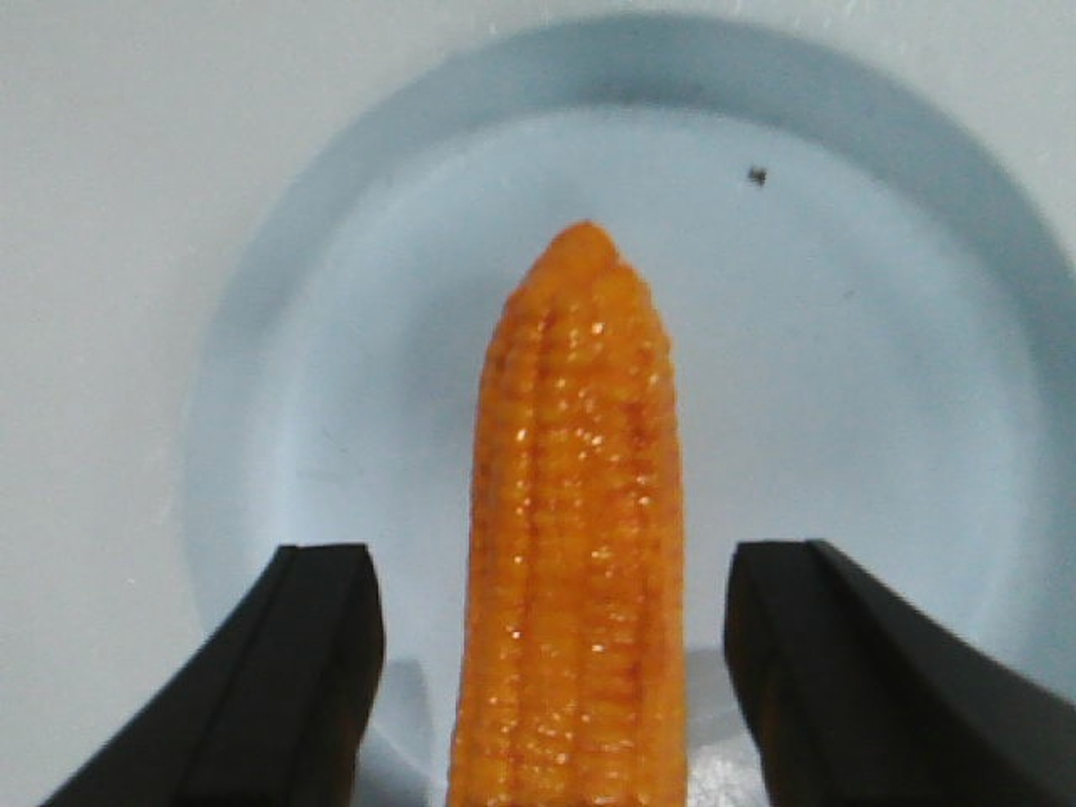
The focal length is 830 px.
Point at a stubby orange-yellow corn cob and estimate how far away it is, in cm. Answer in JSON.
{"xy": [569, 718], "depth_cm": 13.9}
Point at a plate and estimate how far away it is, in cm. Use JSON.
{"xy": [865, 295], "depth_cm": 17.1}
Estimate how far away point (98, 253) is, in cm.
19.2
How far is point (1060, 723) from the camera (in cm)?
7.2
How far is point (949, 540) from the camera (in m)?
0.172
